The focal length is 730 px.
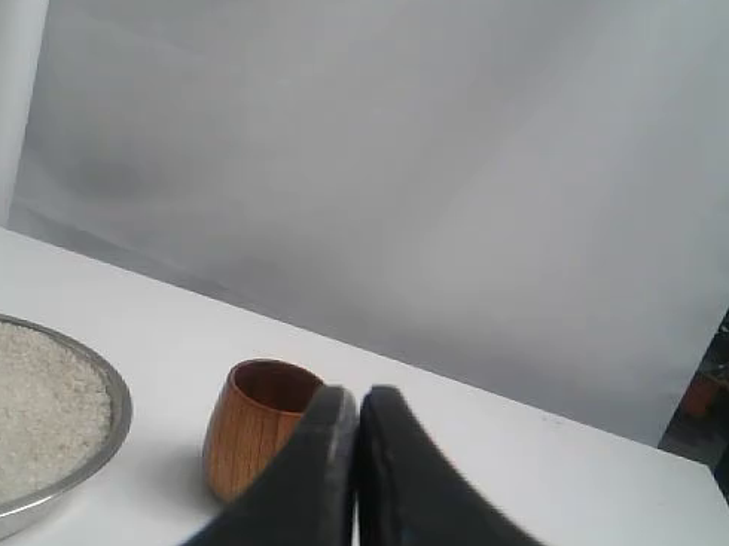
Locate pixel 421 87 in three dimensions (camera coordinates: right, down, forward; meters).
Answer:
(0.060, -0.196, 0.775)

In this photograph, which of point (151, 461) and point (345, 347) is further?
point (345, 347)

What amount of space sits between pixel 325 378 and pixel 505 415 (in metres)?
0.174

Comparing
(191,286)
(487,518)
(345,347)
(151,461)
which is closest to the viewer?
(487,518)

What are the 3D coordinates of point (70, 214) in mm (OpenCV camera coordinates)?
(-364, -72, 903)

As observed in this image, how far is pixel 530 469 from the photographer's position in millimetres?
609

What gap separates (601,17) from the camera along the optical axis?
0.723m

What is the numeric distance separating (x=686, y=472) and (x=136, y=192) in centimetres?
66.2

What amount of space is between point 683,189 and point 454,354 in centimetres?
29.1

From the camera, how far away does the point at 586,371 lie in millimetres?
807

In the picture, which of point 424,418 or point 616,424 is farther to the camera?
point 616,424

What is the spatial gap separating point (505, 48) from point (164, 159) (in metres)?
0.404

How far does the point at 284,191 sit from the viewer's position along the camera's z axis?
0.834 metres

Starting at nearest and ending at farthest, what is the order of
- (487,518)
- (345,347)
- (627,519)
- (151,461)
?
(487,518) → (151,461) → (627,519) → (345,347)

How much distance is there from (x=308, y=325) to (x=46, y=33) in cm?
45.1

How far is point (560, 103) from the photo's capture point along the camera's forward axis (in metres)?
0.749

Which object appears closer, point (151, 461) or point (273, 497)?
point (273, 497)

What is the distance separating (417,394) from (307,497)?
1.972 ft

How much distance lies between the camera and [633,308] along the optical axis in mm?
784

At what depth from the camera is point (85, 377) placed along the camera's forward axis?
0.485 metres

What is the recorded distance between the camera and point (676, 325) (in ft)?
2.564

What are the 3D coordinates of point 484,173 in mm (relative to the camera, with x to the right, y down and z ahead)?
(126, -105, 779)

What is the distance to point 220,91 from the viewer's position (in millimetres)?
823
